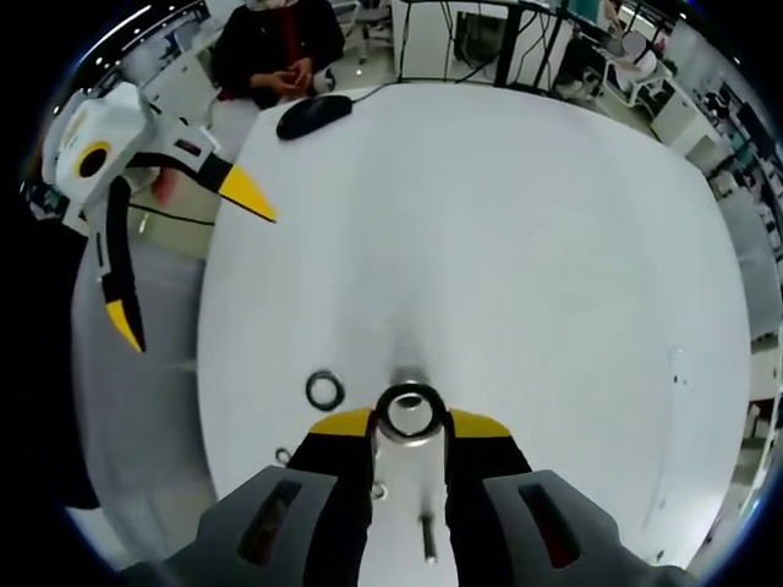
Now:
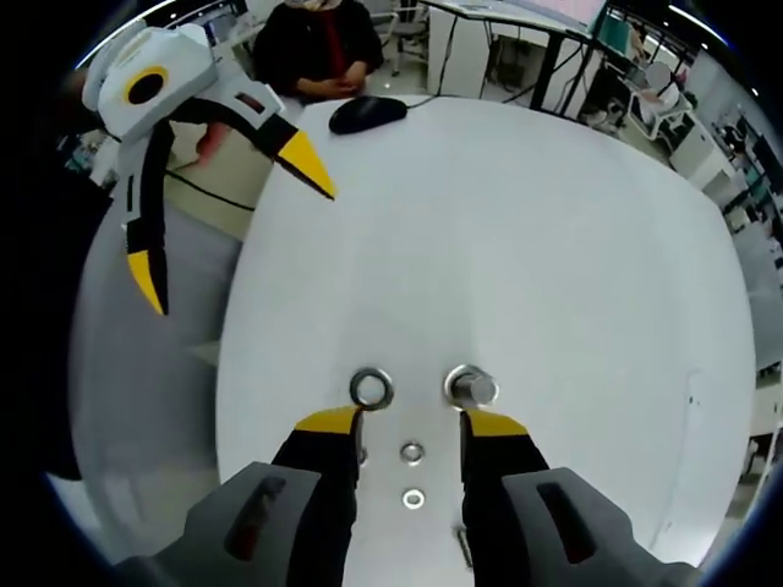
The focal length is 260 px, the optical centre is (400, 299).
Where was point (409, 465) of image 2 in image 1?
hidden
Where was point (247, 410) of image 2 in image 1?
[226, 418]
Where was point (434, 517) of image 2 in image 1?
[400, 511]
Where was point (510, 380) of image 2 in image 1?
[463, 380]
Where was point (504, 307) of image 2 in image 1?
[454, 305]
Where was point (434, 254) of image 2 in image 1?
[380, 257]
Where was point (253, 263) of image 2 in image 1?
[217, 280]
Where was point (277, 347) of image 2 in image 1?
[243, 359]
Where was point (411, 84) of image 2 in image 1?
[380, 69]
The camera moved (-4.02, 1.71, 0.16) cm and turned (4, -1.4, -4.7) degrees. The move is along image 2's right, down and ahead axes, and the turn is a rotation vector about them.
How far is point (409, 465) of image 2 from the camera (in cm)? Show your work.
Match in image 1: hidden, so can't triangulate
Depth by eye ≈ 17.6 cm
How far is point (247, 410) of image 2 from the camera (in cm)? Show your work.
Match in image 1: (226, 418)
Lens distortion: too large to triangulate
Depth by eye ≈ 19.2 cm
